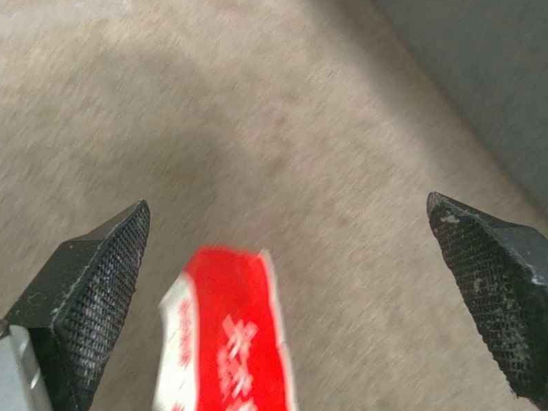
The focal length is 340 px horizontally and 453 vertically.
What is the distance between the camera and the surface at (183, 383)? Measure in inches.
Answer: Approximately 8.0 inches.
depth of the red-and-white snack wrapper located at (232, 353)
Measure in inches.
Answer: Approximately 9.6 inches.
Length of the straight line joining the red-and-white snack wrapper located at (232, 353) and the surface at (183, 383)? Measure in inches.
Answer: Approximately 1.8 inches.
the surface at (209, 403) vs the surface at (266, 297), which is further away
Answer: The surface at (266, 297).
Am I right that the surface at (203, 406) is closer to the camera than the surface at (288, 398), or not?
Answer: Yes.
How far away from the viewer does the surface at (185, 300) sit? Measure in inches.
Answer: Approximately 9.3 inches.
